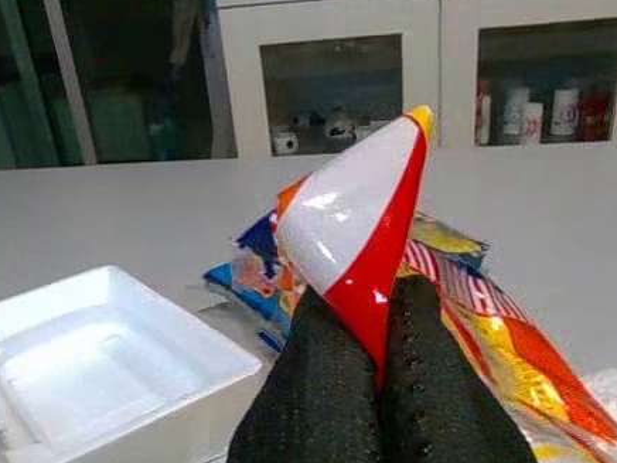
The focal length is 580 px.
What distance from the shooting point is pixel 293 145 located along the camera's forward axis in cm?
102.2

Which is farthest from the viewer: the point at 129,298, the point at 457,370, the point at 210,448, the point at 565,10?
the point at 565,10

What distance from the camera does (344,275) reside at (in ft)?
0.24

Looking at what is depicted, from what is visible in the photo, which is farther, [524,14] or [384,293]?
[524,14]

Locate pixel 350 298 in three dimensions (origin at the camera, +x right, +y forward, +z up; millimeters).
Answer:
(5, 74, -9)

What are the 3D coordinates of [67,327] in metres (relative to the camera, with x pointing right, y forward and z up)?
(-0.128, 0.305, -0.051)

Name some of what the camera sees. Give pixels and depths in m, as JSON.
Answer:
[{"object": "red-and-white wrapper", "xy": [360, 227], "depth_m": 0.077}]

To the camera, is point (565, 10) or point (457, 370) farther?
point (565, 10)

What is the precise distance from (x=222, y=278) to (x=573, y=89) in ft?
2.87

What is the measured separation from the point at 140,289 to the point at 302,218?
23.5 centimetres

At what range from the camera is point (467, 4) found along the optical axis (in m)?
0.90

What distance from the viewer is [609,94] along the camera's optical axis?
0.95 m

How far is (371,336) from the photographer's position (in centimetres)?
7.2

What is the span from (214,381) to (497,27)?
2.826ft

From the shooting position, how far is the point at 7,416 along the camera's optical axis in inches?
9.65

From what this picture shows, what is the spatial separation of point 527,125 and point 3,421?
0.94 metres

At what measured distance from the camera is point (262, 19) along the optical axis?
3.074ft

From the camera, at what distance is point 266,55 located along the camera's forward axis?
37.86 inches
